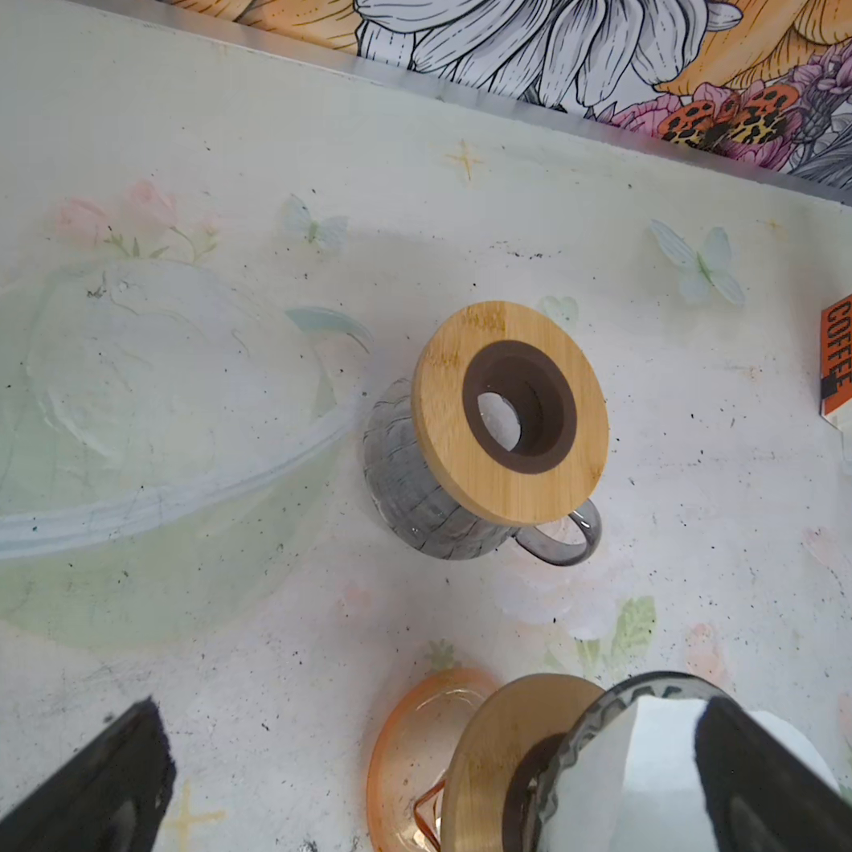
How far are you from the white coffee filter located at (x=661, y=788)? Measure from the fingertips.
The white coffee filter located at (x=661, y=788) is 0.09 metres away.
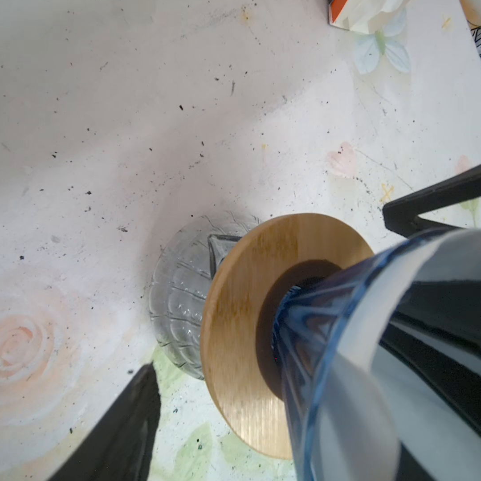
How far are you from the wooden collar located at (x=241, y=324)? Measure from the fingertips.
The wooden collar located at (x=241, y=324) is 0.03 metres away.
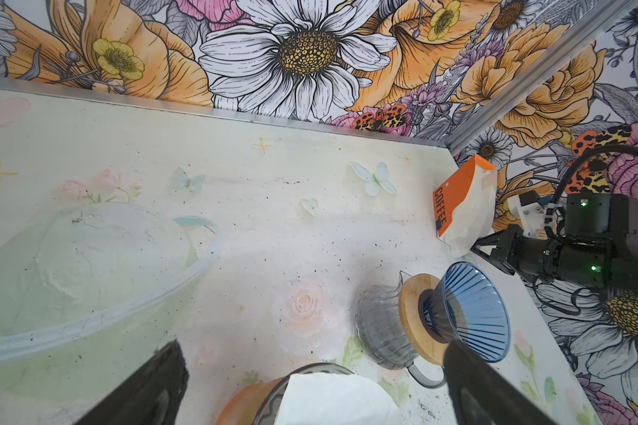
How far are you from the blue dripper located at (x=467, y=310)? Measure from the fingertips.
The blue dripper located at (x=467, y=310) is 0.31 metres away.
